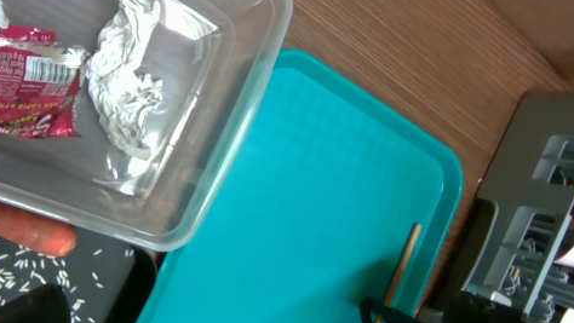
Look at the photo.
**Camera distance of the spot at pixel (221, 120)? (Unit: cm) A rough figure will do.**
approx. 27 centimetres

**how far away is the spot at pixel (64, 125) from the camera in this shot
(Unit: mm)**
approx. 230 millimetres

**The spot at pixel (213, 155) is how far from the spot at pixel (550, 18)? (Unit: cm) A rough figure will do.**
approx. 46 centimetres

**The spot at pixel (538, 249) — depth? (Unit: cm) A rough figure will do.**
approx. 44 centimetres

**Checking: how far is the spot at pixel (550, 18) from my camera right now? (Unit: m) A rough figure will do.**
approx. 0.49 metres

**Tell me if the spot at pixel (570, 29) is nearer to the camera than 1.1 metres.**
yes

